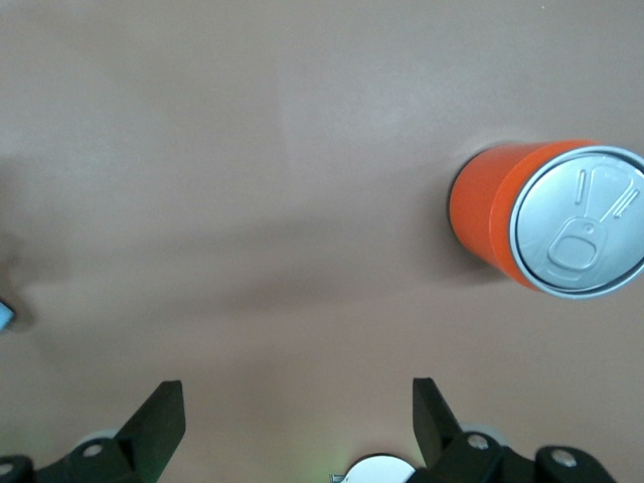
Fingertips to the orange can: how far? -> 14.3 inches
